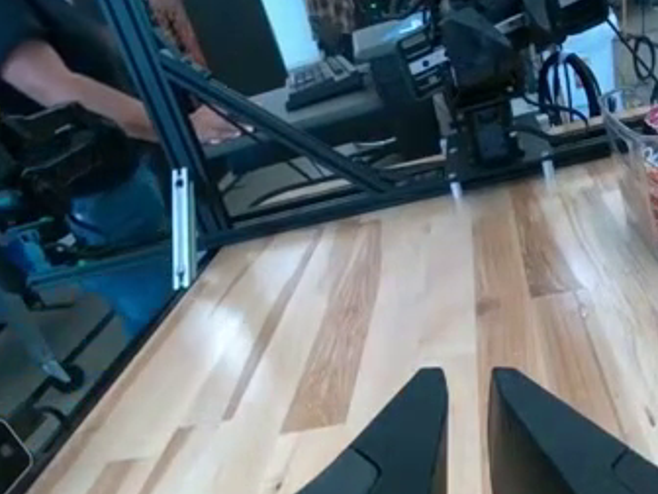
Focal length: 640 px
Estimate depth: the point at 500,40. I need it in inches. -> 19 in
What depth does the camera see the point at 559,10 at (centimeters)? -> 54 cm
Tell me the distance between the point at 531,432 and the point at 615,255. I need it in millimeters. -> 462 mm
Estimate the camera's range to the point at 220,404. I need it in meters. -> 0.47 m
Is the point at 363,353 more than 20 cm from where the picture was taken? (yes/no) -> yes
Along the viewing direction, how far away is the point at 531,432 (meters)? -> 0.07 m
